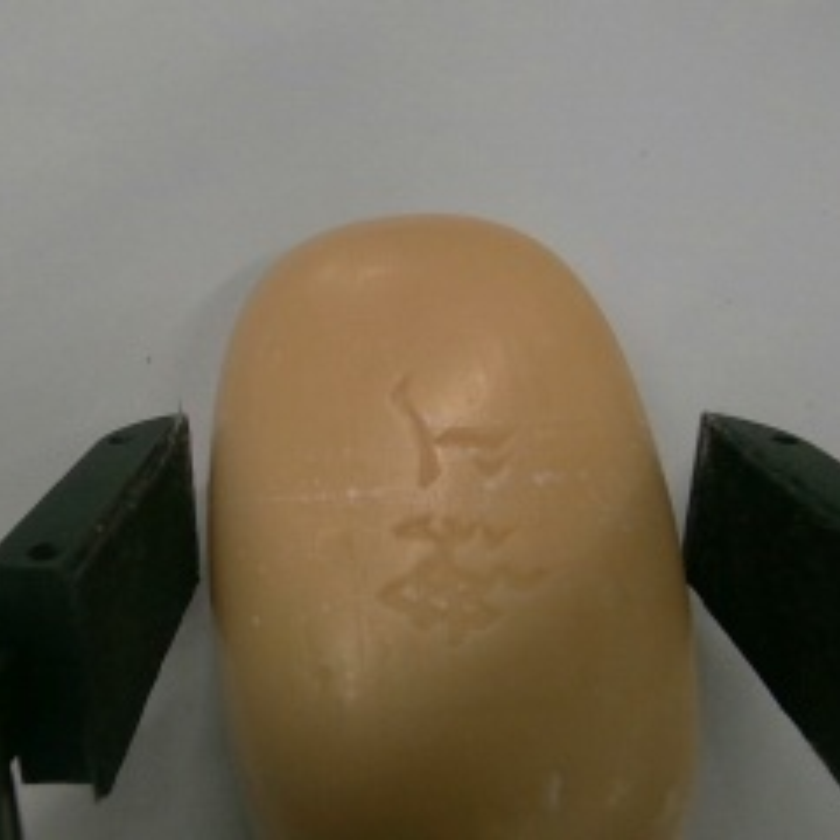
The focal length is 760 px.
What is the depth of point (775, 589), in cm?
7.8
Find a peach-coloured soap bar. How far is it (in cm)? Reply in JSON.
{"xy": [449, 579], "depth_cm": 7.3}
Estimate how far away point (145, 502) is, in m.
0.078
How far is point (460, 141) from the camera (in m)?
0.135
